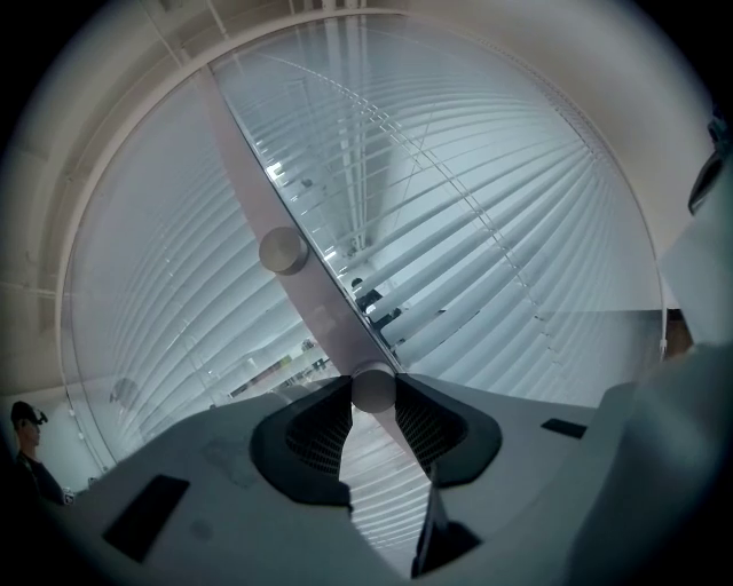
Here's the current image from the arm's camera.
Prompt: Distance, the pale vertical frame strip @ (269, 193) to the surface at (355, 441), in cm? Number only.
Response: 21.2

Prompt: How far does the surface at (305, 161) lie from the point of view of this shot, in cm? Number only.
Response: 13.6

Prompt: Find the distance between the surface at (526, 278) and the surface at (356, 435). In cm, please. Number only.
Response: 21.4

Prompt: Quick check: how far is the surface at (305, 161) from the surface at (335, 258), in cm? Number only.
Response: 10.4

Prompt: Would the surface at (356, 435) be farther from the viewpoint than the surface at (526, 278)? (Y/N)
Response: N.

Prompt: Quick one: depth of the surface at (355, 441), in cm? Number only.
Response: 11.1

